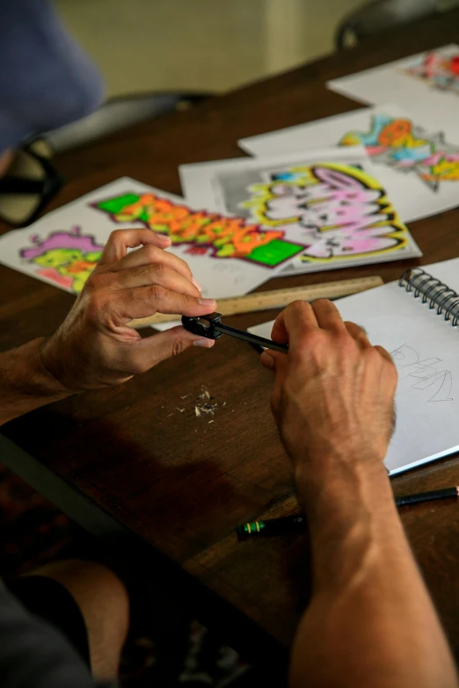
What is the depth value of the wooden ruler? (in metres) Number only. 1.16
